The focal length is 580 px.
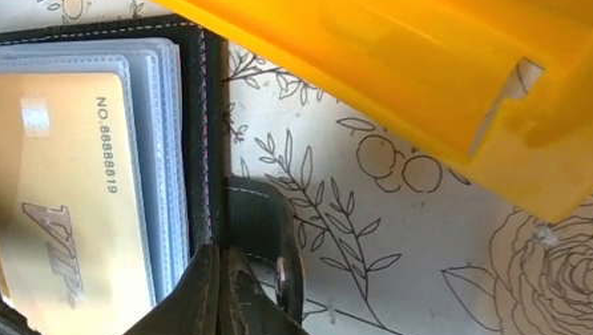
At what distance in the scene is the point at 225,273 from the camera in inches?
4.76

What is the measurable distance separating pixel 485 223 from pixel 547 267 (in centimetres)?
1.4

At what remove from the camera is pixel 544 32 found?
7.2cm

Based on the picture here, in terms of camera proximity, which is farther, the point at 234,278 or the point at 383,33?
the point at 234,278

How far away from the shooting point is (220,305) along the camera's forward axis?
10.2 centimetres

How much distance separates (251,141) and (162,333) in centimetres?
6.7

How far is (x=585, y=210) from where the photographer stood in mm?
114

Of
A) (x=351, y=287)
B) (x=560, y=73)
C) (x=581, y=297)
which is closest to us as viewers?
(x=560, y=73)

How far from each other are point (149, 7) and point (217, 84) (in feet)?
0.102

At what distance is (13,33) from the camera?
17.9 centimetres

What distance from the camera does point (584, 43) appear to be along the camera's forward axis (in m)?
0.069

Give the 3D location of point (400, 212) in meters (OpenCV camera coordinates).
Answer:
(0.022, 0.010, 0.130)

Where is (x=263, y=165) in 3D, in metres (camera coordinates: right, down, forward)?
(-0.009, 0.000, 0.144)

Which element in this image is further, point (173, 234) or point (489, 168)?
point (173, 234)

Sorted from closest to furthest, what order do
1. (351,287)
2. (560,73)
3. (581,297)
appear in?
(560,73) < (581,297) < (351,287)

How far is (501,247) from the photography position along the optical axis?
121 mm

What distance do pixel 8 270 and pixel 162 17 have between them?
8.7 cm

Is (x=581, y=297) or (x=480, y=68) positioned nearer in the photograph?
(x=480, y=68)

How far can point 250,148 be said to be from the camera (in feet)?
0.476

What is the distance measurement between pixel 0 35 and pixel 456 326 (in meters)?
0.164

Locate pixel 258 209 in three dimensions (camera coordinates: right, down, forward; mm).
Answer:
(-10, 11, 144)

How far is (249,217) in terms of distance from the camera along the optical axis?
14.6 cm

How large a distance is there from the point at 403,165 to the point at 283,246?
35 mm
